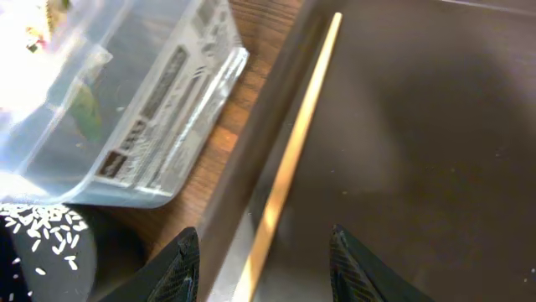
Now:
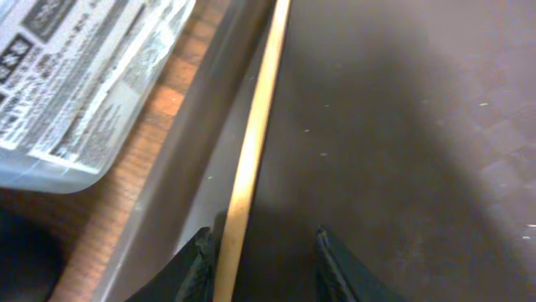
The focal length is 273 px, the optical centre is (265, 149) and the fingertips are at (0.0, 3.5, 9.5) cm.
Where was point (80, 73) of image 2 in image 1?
[166, 133]
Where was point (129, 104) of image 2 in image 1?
[195, 145]
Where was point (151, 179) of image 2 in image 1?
[211, 201]
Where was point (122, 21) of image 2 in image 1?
[194, 91]
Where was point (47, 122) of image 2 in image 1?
[145, 168]
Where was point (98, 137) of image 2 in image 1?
[174, 171]
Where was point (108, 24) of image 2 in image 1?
[186, 97]
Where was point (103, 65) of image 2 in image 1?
[180, 123]
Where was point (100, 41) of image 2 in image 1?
[179, 109]
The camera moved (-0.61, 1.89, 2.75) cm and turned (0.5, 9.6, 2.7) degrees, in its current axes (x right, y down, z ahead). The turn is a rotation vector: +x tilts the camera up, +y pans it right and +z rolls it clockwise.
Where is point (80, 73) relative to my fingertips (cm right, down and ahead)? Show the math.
Same point in image 1: (166, 133)
Lens distortion: small
Corrected for the turn = (166, 133) rotated by (-0.5, -9.6, -2.7) degrees = (110, 140)
Shift in y = 140 - 73 = 67 px
Pixels from centre = 140 - 149 = -9 px
Depth = (focal length * move down - pixels from centre * move ahead) / shift = (273 * 1.89 - (-9) * 2.75) / 67 = (515.97 - (-24.75)) / 67 = 540.72 / 67 = 8.1 cm
Right of the camera = (x - centre x) * depth / focal length = (80 - 265) * 8.1 / 273 = -5.5 cm
Down from the camera = (y - centre y) * depth / focal length = (73 - 149) * 8.1 / 273 = -2.3 cm
From the fingertips = (right, down, depth) - fingertips = (-5.5, -2.3, 8.1) - (0.0, 3.5, 9.5) = (-5.5, -5.8, -1.4) cm
Between the fingers? no
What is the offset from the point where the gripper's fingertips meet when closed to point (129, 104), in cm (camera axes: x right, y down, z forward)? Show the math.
Same point in image 1: (195, 145)
Lens distortion: small
Corrected for the turn = (195, 145) rotated by (-0.5, -9.6, -2.7) degrees = (144, 152)
Shift in y = 152 - 104 = 48 px
Pixels from centre = 152 - 149 = 3 px
Depth = (focal length * move down - pixels from centre * move ahead) / shift = (273 * 1.89 - 3 * 2.75) / 48 = (515.97 - 8.25) / 48 = 507.72 / 48 = 10.6 cm
Right of the camera = (x - centre x) * depth / focal length = (129 - 265) * 10.6 / 273 = -5.3 cm
Down from the camera = (y - centre y) * depth / focal length = (104 - 149) * 10.6 / 273 = -1.7 cm
From the fingertips = (right, down, depth) - fingertips = (-5.3, -1.7, 10.6) - (0.0, 3.5, 9.5) = (-5.3, -5.2, 1.1) cm
Between the fingers? no
